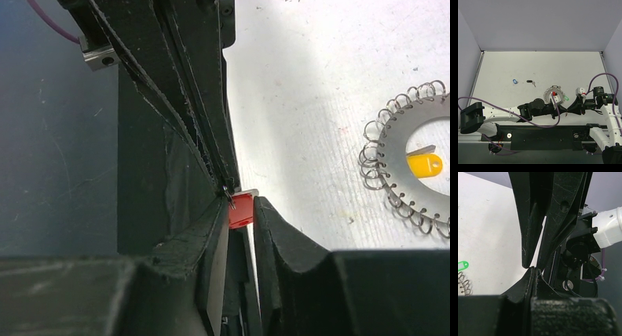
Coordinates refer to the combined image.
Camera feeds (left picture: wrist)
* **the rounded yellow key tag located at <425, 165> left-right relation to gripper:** right
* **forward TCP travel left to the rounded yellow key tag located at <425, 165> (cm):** 11
